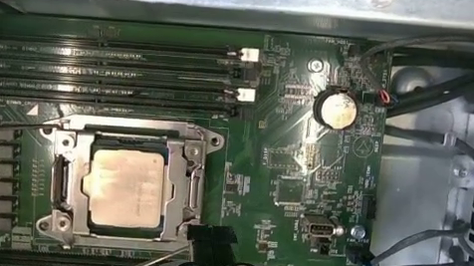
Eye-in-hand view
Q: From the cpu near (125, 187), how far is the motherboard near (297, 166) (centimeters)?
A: Roughly 9.9 cm.
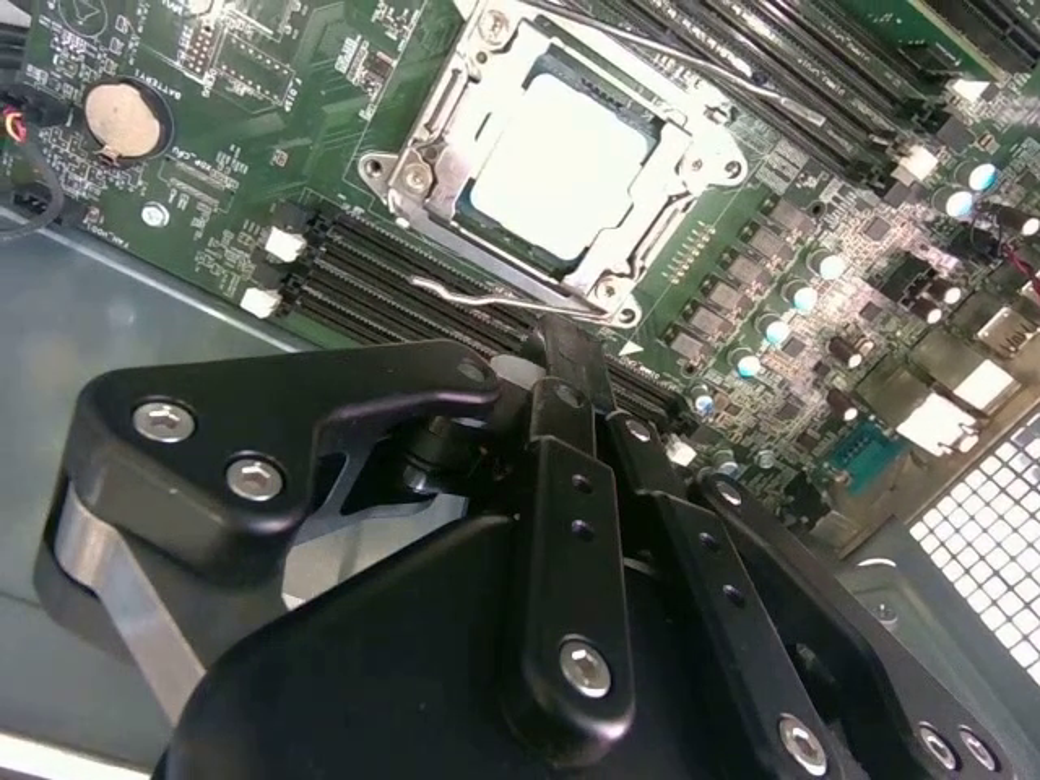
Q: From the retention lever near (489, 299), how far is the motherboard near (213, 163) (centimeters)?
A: Roughly 9.4 cm.
